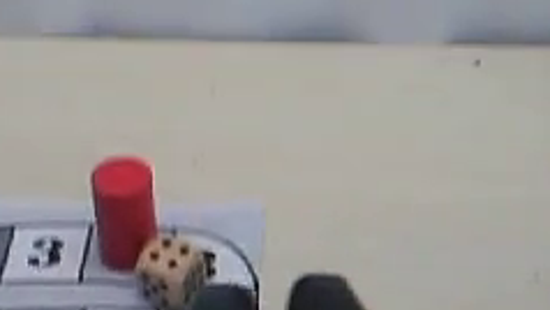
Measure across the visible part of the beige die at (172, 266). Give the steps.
Actual size ~ 3.7 cm
Endpoints: (148, 297), (192, 244)
Size in pixels = sqrt((192 - 148)**2 + (297 - 244)**2) = 69 px
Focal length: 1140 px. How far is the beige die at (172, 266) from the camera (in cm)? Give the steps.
Depth = focal length * actual size / size in pixels = 1140 * 3.7 / 69 = 61.1 cm
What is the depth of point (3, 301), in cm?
62.4
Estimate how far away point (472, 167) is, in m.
0.709
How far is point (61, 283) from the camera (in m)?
0.635
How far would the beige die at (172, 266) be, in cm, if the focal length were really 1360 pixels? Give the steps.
Depth = focal length * actual size / size in pixels = 1360 * 3.7 / 69 = 72.9 cm
